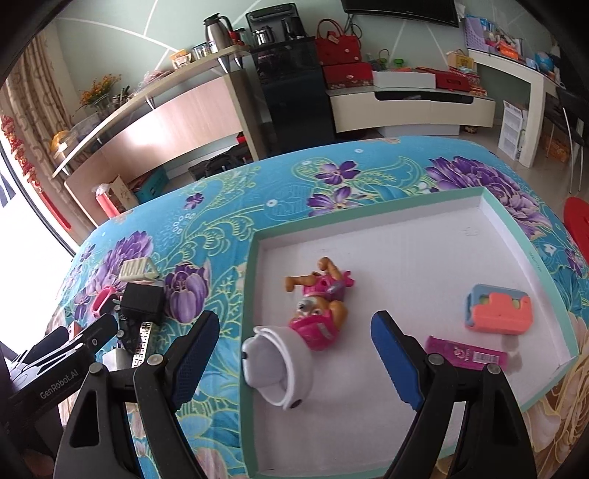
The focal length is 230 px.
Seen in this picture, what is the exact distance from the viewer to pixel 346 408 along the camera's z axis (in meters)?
0.135

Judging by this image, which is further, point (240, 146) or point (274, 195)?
point (240, 146)

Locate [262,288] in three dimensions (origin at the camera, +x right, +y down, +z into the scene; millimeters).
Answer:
(-31, 35, 224)

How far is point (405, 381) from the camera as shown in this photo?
6.8cm

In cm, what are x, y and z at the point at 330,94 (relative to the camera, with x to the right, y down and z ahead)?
(20.5, -87.2, 100.5)

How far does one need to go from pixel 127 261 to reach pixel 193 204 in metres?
0.158

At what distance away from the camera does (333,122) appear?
1.107m

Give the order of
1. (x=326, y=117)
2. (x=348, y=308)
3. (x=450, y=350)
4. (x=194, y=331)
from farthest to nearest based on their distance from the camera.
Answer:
(x=326, y=117) → (x=348, y=308) → (x=450, y=350) → (x=194, y=331)

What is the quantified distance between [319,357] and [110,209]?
1575mm

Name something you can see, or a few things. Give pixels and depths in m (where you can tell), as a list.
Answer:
- white watch (278, 367): 0.158 m
- white tray (368, 221): 0.233 m
- magenta packet (466, 354): 0.117 m
- pink dog toy (318, 308): 0.160 m
- orange-blue block (499, 308)

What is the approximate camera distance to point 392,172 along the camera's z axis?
290mm

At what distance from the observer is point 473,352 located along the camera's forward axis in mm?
115

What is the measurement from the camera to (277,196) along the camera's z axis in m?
0.315

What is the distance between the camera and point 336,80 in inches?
41.13

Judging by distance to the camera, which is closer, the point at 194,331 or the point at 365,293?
the point at 194,331

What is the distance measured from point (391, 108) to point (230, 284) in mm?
1332

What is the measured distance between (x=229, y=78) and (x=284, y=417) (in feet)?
3.272

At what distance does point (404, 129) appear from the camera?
1.164 m
